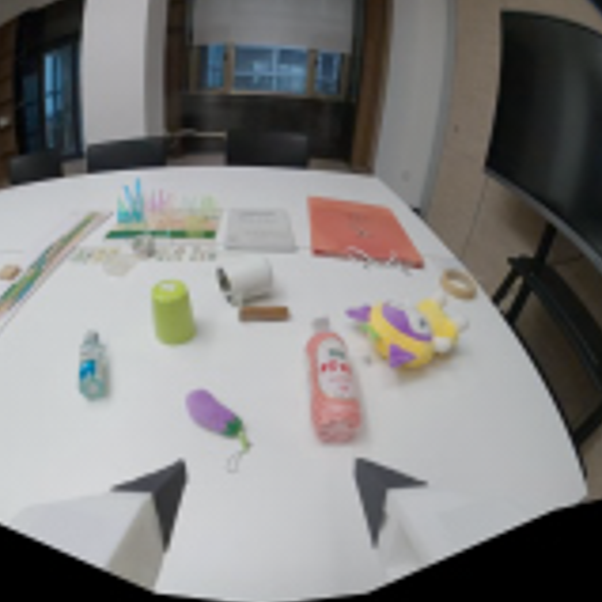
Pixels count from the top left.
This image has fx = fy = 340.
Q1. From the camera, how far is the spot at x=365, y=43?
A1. 130.7 in

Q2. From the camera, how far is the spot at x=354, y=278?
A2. 29.1 in

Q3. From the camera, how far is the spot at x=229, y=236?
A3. 31.4 in

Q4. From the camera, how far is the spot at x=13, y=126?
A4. 123.8 in

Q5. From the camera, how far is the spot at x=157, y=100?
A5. 96.0 in

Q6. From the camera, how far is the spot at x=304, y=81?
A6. 159.0 in

